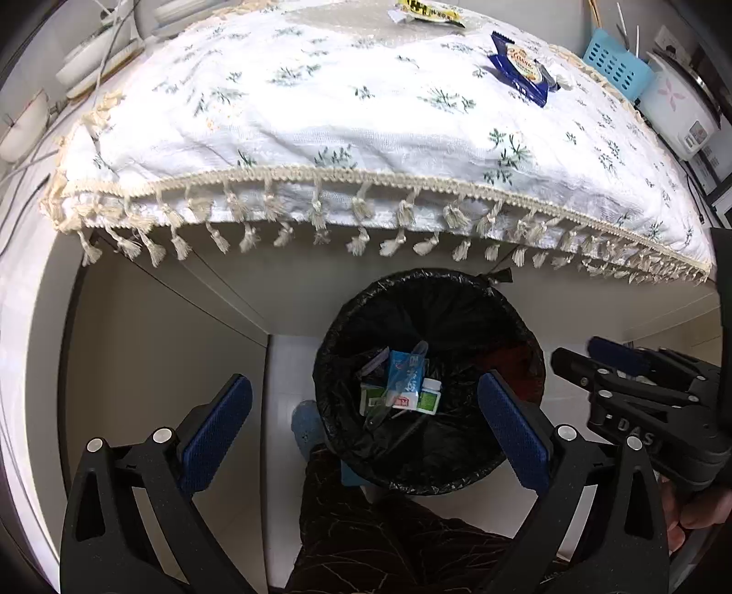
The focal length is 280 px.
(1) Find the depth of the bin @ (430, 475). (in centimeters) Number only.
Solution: 29.6
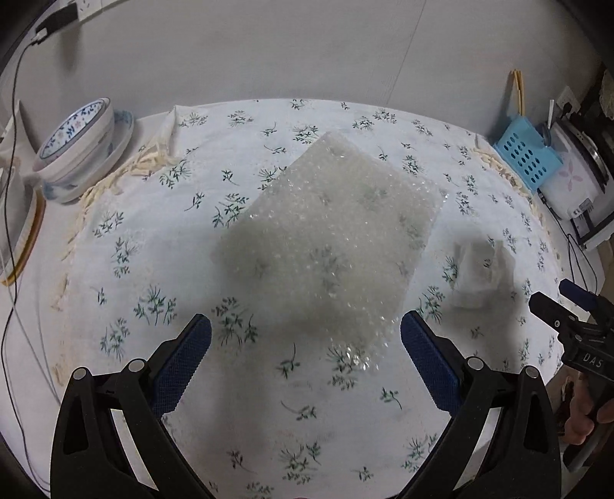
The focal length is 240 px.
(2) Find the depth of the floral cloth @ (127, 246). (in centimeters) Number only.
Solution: 19.8
